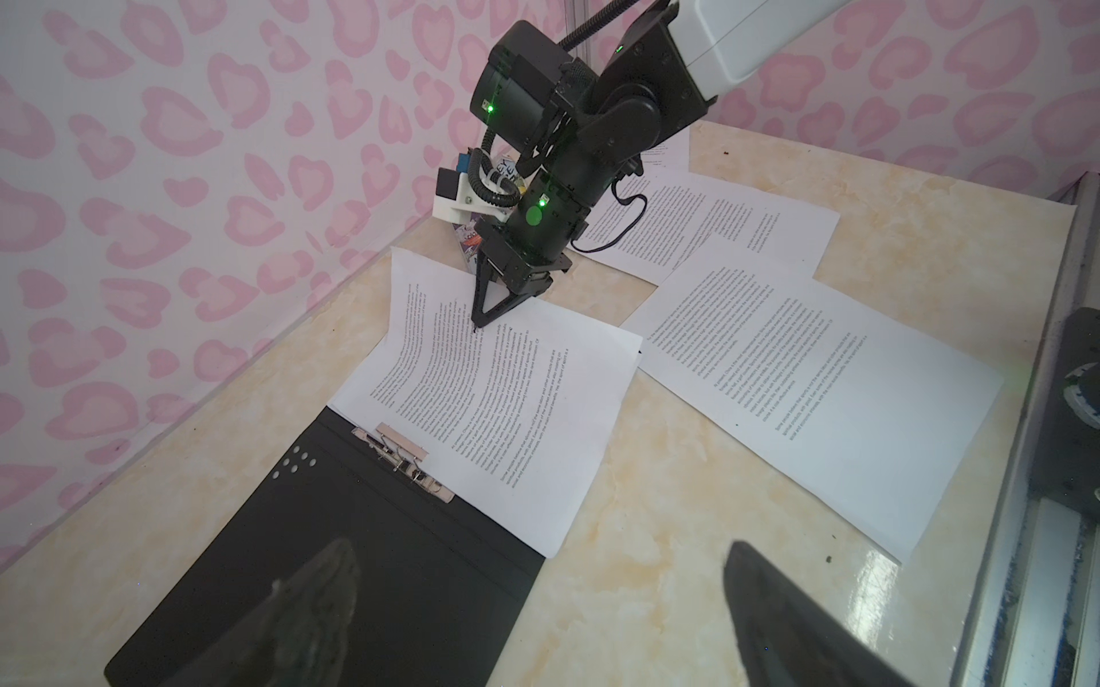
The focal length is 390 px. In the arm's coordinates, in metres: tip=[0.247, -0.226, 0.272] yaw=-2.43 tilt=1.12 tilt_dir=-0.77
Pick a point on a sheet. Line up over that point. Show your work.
Sheet: pixel (853, 402)
Where the gripper would land: (590, 625)
Error right in the image: about 0.260 m
Error up in the image: about 0.156 m
Image right, in the arm's axes = (cos(yaw), sin(yaw)) = (cos(-2.43), sin(-2.43)) = (-0.757, -0.653)
Image up, in the arm's axes = (-sin(yaw), cos(yaw)) = (0.653, -0.757)
Move = error right * image right + error up * image up = 0.260 * (-0.757, -0.653) + 0.156 * (0.653, -0.757) = (-0.095, -0.288) m
Goal = tip + move = (0.247, -0.226) + (-0.095, -0.288) = (0.152, -0.514) m
Distance to move = sqrt((-0.095)^2 + (-0.288)^2) = 0.303 m
Lined up already (within 0.02 m)? 0.303 >= 0.02, so no
